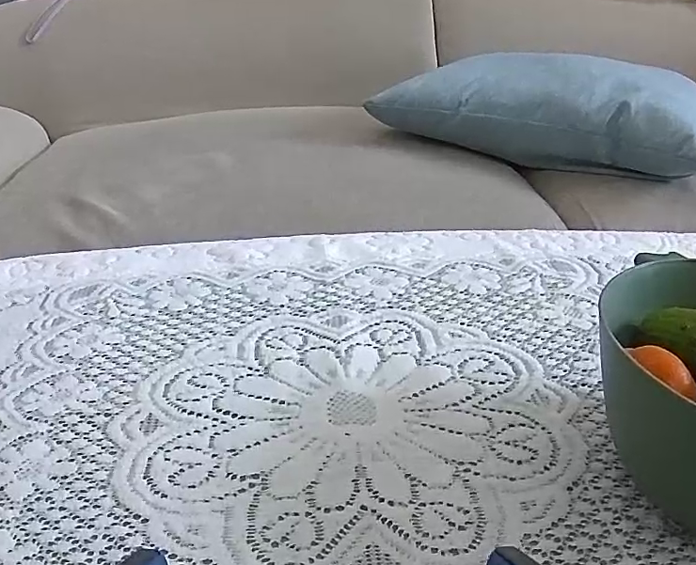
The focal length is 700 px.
Please report the distance between the lens and the spot at pixel (349,486). Answer in a sentence.
Answer: The distance from the camera to the spot at pixel (349,486) is 12.7 inches.
the depth at the spot at pixel (85,127)? Answer in a sentence.
Answer: The distance between the lens and the spot at pixel (85,127) is 49.5 inches.
I need to know: is the spot at pixel (506,199) nearer the camera than the spot at pixel (273,63) is? True or false?
Answer: True
Let me know how far beyond the spot at pixel (568,471) the spot at pixel (340,27) sits along the viewing direction. Answer in a sentence.
Answer: The difference in camera distance, the spot at pixel (340,27) minus the spot at pixel (568,471), is 37.7 inches.
